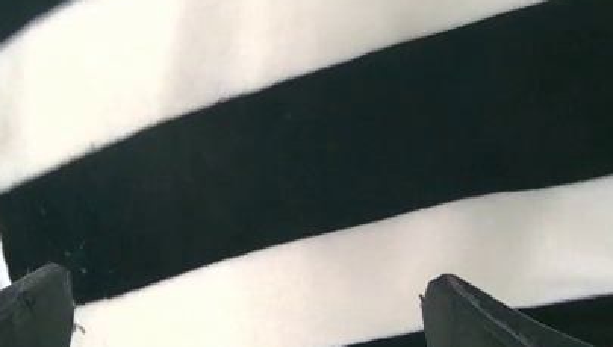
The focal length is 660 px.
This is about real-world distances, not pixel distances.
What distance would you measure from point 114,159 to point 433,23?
146mm

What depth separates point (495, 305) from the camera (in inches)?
4.77

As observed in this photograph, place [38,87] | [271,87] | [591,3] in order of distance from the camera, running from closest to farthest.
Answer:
1. [591,3]
2. [271,87]
3. [38,87]

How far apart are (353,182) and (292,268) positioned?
4.3 cm

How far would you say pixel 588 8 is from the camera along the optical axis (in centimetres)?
20.4

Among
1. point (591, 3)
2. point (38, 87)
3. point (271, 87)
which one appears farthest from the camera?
point (38, 87)

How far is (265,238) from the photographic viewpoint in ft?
0.837

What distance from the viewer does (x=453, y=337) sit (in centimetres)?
12.8

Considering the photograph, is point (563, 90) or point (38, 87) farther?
point (38, 87)

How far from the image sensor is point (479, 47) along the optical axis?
217mm

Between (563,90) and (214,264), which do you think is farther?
(214,264)

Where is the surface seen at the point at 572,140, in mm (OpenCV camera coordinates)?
(83, -10, 211)

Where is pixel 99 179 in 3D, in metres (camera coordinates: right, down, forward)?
(-0.092, 0.003, 0.286)

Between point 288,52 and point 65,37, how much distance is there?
0.107 metres

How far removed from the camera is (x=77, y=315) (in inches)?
11.69

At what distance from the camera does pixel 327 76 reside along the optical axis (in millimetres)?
237

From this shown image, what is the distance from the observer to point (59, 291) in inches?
5.44

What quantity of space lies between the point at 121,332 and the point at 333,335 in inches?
4.01

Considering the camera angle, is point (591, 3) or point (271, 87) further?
point (271, 87)

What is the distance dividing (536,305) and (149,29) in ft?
0.593

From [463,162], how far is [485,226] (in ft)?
0.077

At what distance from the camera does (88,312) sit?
29.3cm

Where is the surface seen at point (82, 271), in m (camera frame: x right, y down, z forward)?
(-0.103, 0.045, 0.291)
